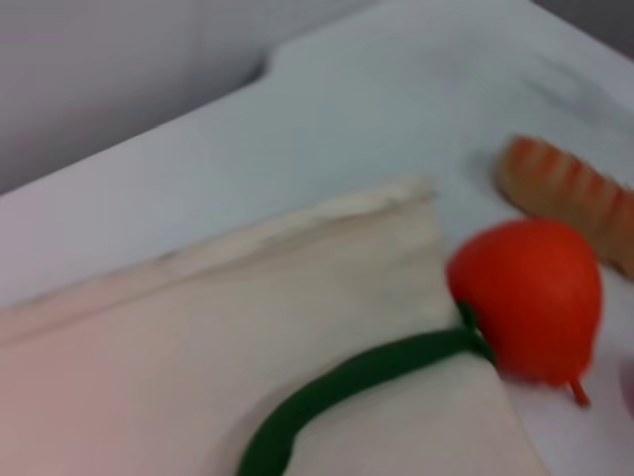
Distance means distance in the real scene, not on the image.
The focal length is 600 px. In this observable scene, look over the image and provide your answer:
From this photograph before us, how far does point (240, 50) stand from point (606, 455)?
344 mm

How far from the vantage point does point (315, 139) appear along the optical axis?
0.411 metres

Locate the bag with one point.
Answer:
[198,338]

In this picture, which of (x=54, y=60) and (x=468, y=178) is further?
(x=468, y=178)

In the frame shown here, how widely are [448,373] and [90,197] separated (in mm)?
205

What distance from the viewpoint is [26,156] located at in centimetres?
33.7

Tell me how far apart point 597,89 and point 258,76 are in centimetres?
34.2

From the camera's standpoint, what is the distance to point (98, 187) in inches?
12.87

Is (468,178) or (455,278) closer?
(455,278)

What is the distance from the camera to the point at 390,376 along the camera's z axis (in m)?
0.281

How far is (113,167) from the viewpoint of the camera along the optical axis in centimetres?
34.0

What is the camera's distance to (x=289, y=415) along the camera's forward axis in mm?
253

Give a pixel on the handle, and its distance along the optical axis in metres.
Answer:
(367, 372), 0.276 metres

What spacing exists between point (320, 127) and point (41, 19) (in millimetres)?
191

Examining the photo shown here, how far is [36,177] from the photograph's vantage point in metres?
0.353

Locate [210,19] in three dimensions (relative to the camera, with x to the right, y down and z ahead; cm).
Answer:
(-6.3, -14.0, 38.3)

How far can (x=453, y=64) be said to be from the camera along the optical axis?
1.784 ft

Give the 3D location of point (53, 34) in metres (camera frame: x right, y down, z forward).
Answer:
(-0.126, -0.102, 0.300)
